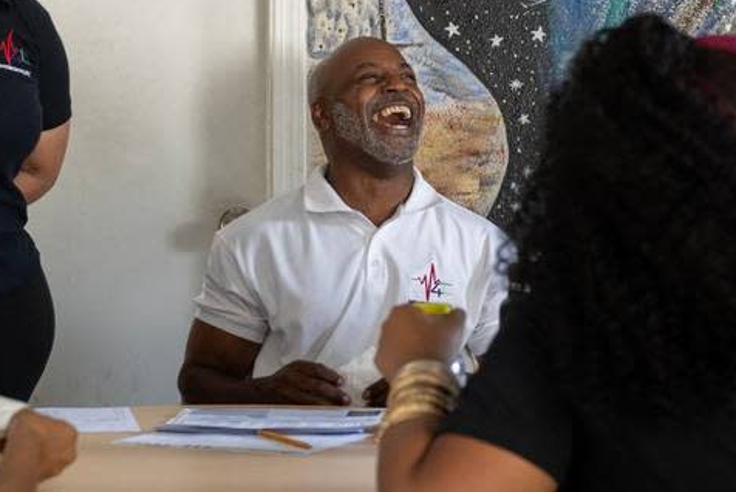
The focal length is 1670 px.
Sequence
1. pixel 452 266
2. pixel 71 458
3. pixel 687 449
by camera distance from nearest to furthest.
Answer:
pixel 687 449
pixel 71 458
pixel 452 266

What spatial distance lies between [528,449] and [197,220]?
93.5 inches

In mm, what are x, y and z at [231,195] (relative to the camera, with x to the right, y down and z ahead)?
(-315, -115, 3891)

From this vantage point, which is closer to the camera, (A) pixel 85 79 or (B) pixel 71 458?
(B) pixel 71 458

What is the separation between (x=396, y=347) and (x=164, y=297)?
206 centimetres

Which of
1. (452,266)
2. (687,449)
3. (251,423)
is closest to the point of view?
(687,449)

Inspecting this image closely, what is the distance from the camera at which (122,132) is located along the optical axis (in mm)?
3899

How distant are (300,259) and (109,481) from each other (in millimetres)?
1277

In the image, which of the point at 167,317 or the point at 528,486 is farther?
the point at 167,317

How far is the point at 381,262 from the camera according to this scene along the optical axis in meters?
3.30

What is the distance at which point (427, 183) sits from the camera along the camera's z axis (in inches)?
141

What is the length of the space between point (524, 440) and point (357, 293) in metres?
1.68

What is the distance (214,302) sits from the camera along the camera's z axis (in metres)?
3.34

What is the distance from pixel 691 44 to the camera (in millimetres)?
1644

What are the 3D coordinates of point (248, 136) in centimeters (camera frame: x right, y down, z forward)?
(-28, -25, 388)

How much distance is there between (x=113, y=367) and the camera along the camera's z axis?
3.94m

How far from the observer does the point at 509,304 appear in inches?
65.9

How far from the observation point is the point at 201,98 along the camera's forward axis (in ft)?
12.8

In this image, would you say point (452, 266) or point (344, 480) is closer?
point (344, 480)

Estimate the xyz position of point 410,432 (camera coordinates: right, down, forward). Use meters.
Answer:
(0.04, 0.19, 1.72)

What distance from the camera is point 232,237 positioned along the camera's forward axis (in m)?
3.35

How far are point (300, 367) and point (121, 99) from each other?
1.21 metres

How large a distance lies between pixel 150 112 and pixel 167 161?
0.39 ft
